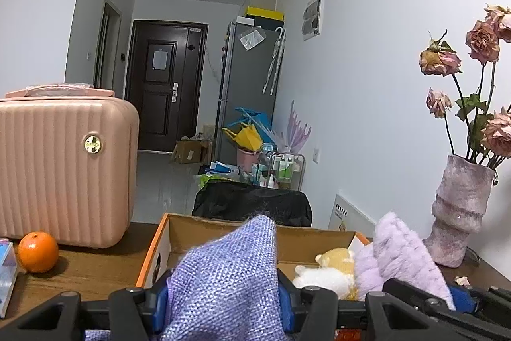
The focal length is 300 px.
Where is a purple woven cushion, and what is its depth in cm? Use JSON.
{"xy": [226, 287], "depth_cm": 11.6}
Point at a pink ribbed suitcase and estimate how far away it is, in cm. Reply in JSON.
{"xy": [46, 167], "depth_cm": 37.8}
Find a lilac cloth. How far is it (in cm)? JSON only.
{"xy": [401, 255], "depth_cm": 18.1}
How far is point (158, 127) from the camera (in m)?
4.549
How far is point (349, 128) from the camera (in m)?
1.441
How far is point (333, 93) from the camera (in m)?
1.631
